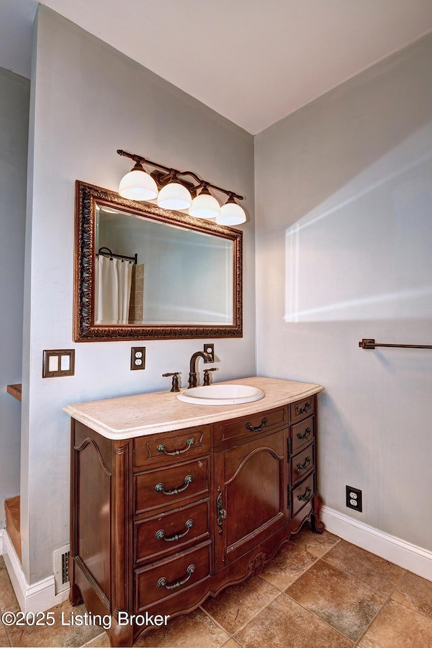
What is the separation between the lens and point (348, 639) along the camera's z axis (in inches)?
49.8

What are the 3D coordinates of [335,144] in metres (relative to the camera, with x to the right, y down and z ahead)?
(0.72, -1.09, 2.01)

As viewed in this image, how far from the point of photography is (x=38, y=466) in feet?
4.62

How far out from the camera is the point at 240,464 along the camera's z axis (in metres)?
1.43

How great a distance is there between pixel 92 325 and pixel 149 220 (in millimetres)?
667

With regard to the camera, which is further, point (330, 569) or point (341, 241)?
point (341, 241)

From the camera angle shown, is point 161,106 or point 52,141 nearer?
point 52,141

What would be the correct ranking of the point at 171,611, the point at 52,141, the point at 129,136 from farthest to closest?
the point at 129,136, the point at 52,141, the point at 171,611

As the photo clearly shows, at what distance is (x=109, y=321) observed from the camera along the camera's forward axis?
163 cm

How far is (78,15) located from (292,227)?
60.9 inches

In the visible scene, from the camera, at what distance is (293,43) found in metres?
1.69

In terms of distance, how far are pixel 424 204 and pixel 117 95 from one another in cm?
165

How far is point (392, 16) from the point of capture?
154 centimetres

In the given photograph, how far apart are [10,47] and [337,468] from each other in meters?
2.84

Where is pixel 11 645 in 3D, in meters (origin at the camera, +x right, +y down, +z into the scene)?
(-0.76, 1.19, 1.23)

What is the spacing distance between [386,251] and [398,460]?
109 centimetres

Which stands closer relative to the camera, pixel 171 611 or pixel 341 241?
pixel 171 611

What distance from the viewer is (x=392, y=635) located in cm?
129

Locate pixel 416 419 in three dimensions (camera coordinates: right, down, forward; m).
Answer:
(1.00, 0.48, 1.66)

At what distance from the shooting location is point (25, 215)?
6.23 feet

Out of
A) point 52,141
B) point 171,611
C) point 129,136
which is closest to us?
point 171,611

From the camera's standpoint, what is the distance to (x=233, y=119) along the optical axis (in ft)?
7.50

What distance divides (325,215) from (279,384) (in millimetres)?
1084
